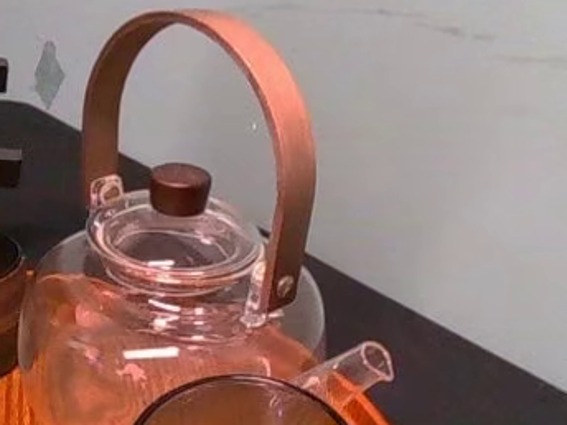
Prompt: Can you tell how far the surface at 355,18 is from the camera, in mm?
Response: 458mm.

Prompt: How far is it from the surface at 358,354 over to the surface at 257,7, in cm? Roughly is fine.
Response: 36cm.

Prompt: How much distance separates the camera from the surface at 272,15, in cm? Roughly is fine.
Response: 51cm.

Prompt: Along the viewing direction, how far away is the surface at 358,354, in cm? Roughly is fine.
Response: 23cm.

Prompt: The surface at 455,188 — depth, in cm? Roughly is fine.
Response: 42cm.

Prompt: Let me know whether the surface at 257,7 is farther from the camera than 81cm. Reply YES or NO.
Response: NO.

